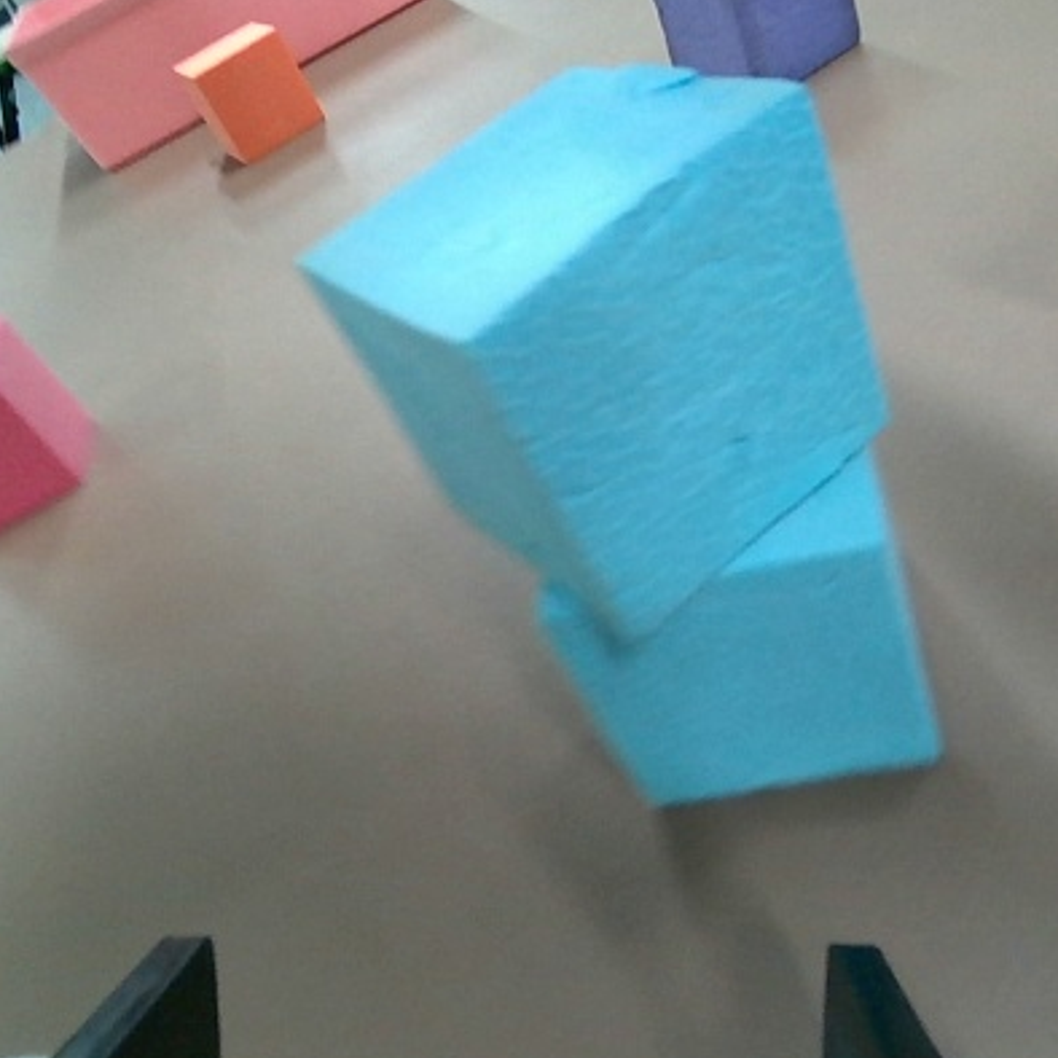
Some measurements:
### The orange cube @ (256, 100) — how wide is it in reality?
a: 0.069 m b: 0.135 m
a: 0.069 m

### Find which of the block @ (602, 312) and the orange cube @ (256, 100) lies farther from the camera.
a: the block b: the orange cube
b: the orange cube

